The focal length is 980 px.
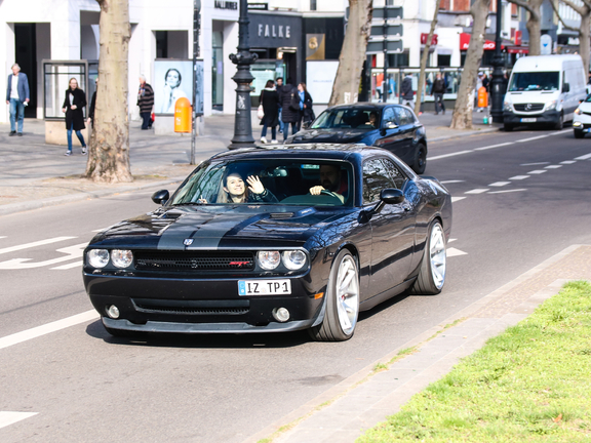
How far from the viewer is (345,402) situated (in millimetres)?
5140

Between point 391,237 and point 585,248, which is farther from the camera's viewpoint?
point 585,248

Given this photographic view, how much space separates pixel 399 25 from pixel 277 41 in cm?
2455

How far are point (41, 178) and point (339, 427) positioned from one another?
1572 centimetres

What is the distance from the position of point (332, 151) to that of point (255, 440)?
148 inches

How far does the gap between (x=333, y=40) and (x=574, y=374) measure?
5295 centimetres

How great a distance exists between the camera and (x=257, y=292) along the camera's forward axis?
21.4 ft

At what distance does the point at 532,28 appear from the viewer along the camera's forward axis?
153ft

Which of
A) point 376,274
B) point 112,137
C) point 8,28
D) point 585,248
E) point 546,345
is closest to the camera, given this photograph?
point 546,345

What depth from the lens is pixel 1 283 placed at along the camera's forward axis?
978 centimetres

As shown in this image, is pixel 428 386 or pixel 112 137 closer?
pixel 428 386

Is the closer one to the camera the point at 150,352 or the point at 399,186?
the point at 150,352

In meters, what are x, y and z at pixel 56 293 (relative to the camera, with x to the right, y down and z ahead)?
(-2.24, 0.68, 9.17)

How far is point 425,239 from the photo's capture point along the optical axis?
8.81 meters

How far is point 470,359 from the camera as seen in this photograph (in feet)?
19.5

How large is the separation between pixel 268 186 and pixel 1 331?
238cm

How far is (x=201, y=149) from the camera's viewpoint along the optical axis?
27230 mm

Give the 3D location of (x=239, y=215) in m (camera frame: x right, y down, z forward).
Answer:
(-0.41, -0.04, 7.14)

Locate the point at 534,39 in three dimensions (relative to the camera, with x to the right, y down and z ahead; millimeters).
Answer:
(11454, -8744, 46890)

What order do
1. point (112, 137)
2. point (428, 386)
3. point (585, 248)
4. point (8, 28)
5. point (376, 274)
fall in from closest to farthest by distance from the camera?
point (428, 386), point (376, 274), point (585, 248), point (112, 137), point (8, 28)

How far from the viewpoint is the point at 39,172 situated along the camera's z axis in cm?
2054

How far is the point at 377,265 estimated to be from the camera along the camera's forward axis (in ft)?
25.2

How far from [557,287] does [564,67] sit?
3150 centimetres
